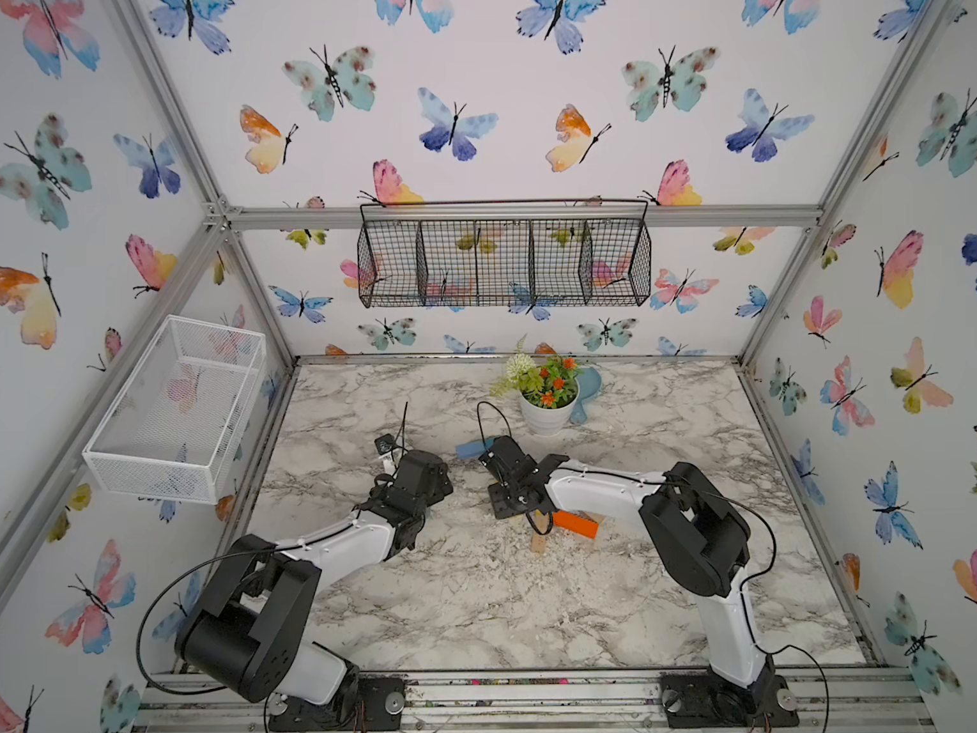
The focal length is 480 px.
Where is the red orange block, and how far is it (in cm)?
(589, 528), 93.8 cm
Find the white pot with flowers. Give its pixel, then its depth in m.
(549, 388), 0.993 m
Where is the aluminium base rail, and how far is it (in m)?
(468, 698), 0.767 m
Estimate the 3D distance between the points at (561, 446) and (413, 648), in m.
0.50
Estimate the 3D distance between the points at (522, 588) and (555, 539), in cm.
11.7
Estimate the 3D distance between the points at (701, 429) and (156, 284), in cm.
111.8
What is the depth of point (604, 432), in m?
1.09
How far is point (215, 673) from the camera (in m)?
0.43
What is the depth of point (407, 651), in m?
0.81
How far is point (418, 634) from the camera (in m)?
0.83
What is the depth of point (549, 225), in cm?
95.1
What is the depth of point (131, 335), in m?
0.72
